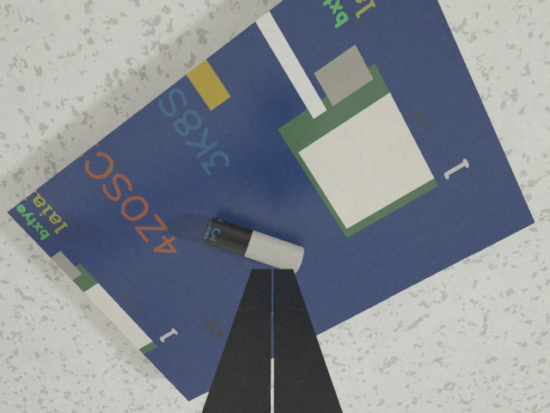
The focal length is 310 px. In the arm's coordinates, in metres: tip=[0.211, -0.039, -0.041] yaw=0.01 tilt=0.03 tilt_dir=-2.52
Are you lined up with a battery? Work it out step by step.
Battery: pixel (253, 244)
Spot straight below the gripper: (275, 227)
Error right in the picture ≈ -0.011 m
Error up in the picture ≈ -0.004 m
Picture right, in the arm's axes = (cos(yaw), sin(yaw)) = (cos(0.01), sin(0.01)) = (1.000, 0.010)
Picture up, in the arm's axes = (-sin(yaw), cos(yaw)) = (-0.010, 1.000)
Move = error right × picture right + error up × picture up = -0.011 × (1.000, 0.010) + (-0.004) × (-0.010, 1.000) = (-0.011, -0.004) m
Goal = tip + move = (0.211, -0.039) + (-0.011, -0.004) = (0.200, -0.043) m
Distance to move = √((-0.011)² + (-0.004)²) = 0.012 m
Lined up (within 0.02 m)? 0.012 < 0.02, so yes
